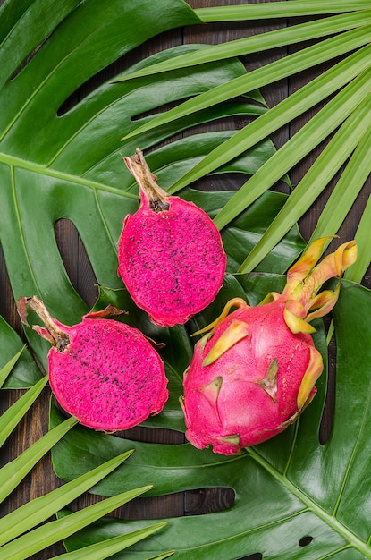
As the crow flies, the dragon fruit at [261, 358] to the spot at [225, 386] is 2.6cm.
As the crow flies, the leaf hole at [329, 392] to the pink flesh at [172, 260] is 13.7cm.
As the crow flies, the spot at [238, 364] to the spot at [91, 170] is 16.7cm.
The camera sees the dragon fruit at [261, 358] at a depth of 57.4cm.
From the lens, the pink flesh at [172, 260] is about 61.5cm away.
